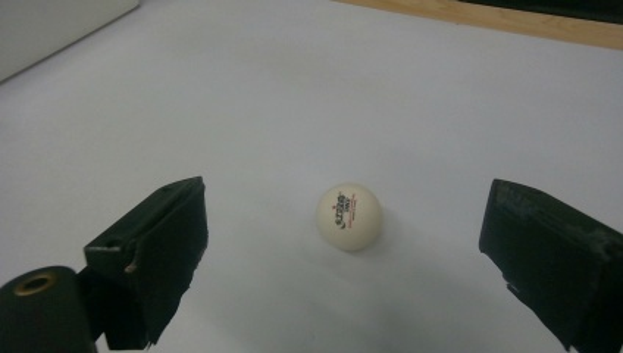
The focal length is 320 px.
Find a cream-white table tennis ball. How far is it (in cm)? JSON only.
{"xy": [348, 211], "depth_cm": 17.7}
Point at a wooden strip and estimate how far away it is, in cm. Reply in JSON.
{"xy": [595, 33], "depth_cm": 34.8}
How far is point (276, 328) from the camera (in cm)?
17.9
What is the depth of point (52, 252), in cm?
22.0
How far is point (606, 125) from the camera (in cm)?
24.9
